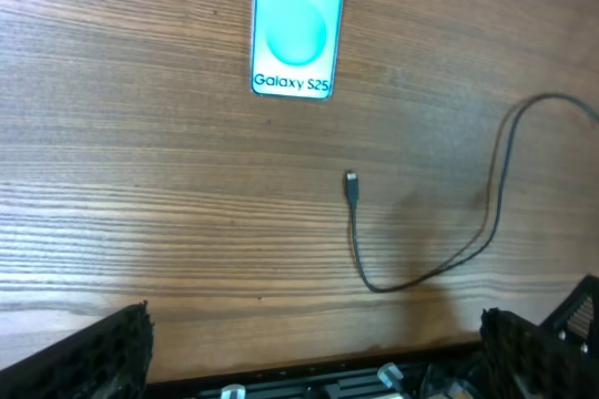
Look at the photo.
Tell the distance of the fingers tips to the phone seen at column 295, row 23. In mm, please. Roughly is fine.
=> Around 258mm
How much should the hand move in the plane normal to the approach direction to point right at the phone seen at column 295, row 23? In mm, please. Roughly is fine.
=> Left by 23mm, then up by 73mm
